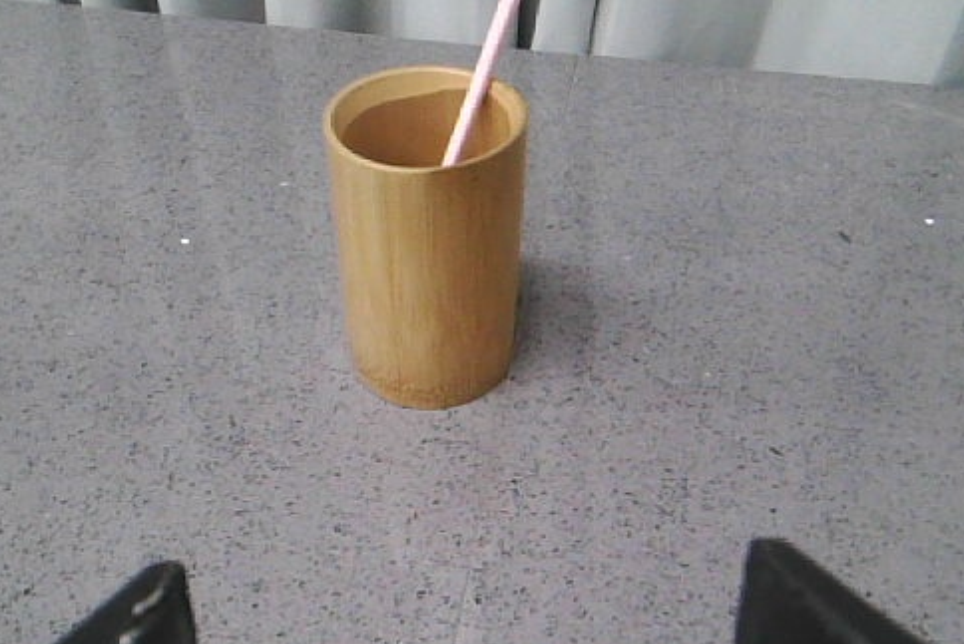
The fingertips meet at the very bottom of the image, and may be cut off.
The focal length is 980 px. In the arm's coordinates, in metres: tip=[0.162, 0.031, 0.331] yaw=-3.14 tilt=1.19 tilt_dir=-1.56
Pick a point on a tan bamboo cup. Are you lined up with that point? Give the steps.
Tan bamboo cup: pixel (429, 240)
Spot straight below the gripper: below the image
Error right in the image ≈ -0.020 m
Error up in the image ≈ 0.243 m
Image right, in the arm's axes = (cos(yaw), sin(yaw)) = (cos(-3.14), sin(-3.14)) = (-1.000, -0.002)
Image up, in the arm's axes = (-sin(yaw), cos(yaw)) = (0.002, -1.000)
Move = error right × image right + error up × image up = -0.020 × (-1.000, -0.002) + 0.243 × (0.002, -1.000) = (0.020, -0.243) m
New position = tip + move = (0.162, 0.031) + (0.020, -0.243) = (0.182, -0.212) m
Length of the move = √(0.020² + (-0.243)²) = 0.244 m
Lined up (within 0.02 m)? 0.244 ≥ 0.02, so no
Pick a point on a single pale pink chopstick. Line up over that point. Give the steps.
Single pale pink chopstick: pixel (504, 20)
Spot straight below the gripper: below the image
Error right in the image ≈ 0.013 m
Error up in the image ≈ 0.321 m
Image right, in the arm's axes = (cos(yaw), sin(yaw)) = (cos(-3.14), sin(-3.14)) = (-1.000, -0.002)
Image up, in the arm's axes = (-sin(yaw), cos(yaw)) = (0.002, -1.000)
Move = error right × image right + error up × image up = 0.013 × (-1.000, -0.002) + 0.321 × (0.002, -1.000) = (-0.012, -0.321) m
New position = tip + move = (0.162, 0.031) + (-0.012, -0.321) = (0.150, -0.290) m
Length of the move = √((-0.012)² + (-0.321)²) = 0.321 m
Lined up before the move (within 0.02 m)? 0.321 ≥ 0.02, so no
